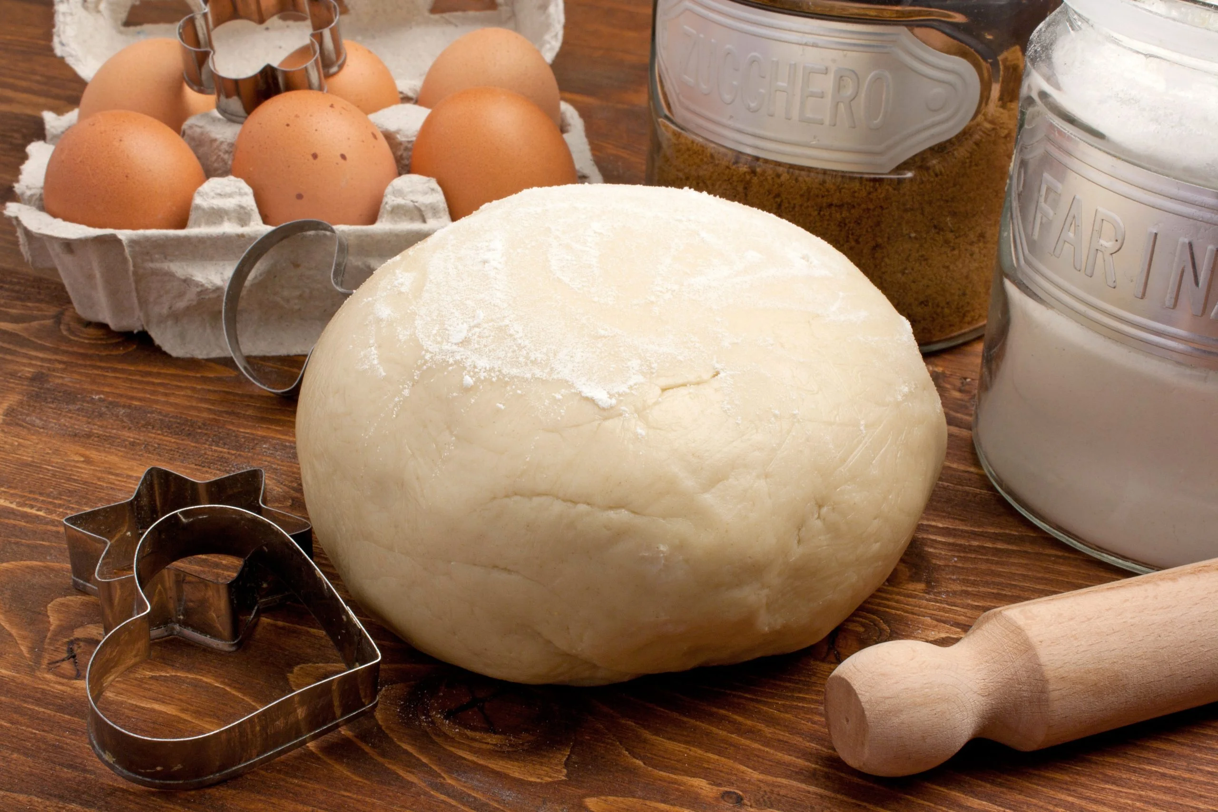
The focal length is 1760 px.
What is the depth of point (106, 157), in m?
0.510
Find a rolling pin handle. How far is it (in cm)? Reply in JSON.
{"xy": [903, 708], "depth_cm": 37.9}
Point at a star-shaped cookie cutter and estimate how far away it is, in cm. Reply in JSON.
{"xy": [175, 584], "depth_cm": 43.4}
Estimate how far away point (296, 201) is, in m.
0.517
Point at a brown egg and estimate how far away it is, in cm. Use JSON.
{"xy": [313, 160], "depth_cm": 51.3}
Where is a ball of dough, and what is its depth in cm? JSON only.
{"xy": [618, 438], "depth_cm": 39.2}
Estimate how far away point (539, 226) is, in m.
0.439
